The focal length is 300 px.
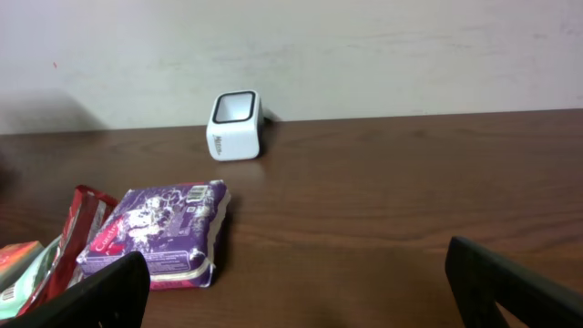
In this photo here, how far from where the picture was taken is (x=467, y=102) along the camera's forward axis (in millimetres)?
545

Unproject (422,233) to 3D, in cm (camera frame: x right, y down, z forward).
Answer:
(14.5, 7.7, 31.9)

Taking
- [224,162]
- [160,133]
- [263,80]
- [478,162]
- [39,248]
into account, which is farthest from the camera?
[160,133]

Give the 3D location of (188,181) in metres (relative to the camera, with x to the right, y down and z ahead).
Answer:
(-0.164, 0.031, 0.480)

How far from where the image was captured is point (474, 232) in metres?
0.310

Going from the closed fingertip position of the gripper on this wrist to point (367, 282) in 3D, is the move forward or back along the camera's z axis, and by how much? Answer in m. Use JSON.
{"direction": "forward", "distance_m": 0.183}

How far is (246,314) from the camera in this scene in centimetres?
26.7

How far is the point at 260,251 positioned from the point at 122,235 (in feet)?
0.466

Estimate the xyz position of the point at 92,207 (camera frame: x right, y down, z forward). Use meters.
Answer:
(-0.228, 0.052, 0.340)

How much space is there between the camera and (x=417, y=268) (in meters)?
0.283

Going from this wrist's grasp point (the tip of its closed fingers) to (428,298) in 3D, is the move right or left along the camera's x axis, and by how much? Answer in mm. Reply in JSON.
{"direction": "right", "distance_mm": 122}

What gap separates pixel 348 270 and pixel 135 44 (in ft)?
1.989

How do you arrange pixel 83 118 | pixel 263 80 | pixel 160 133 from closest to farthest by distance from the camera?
pixel 263 80, pixel 160 133, pixel 83 118

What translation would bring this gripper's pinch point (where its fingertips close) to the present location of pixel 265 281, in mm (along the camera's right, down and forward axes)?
(-23, 84, 200)

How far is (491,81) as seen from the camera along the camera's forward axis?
1.703 ft

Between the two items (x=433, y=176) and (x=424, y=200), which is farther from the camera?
(x=433, y=176)

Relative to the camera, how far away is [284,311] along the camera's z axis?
0.870 feet

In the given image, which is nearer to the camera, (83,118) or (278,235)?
(278,235)

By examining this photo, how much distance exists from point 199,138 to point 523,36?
0.607 meters

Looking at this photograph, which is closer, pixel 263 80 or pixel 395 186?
pixel 395 186

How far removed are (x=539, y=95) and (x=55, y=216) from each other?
0.823 m

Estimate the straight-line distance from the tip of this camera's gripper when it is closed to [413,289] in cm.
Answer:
21.9

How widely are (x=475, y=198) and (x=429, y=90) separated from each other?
26.4 centimetres

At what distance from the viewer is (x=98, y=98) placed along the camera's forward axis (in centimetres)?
70.1

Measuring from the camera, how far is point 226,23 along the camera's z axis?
554 millimetres

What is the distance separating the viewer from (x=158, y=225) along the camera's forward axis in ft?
0.968

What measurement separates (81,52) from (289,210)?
607 mm
